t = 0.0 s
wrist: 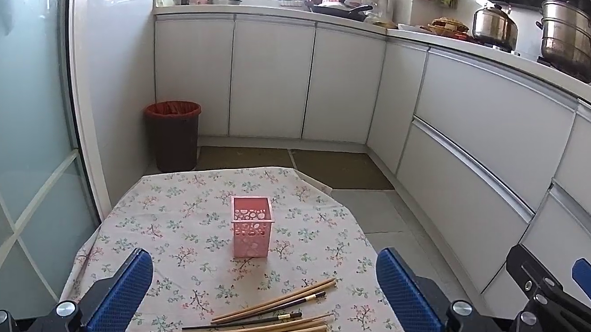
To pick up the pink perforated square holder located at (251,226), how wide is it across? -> 7.4 cm
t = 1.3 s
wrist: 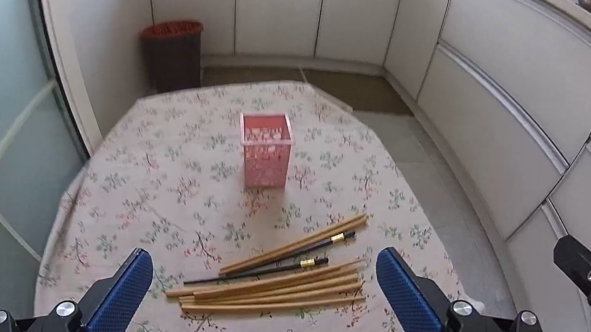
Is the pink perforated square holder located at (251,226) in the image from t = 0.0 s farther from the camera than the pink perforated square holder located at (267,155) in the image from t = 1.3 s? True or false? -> True
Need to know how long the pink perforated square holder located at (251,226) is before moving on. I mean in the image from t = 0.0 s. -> 12.4 cm
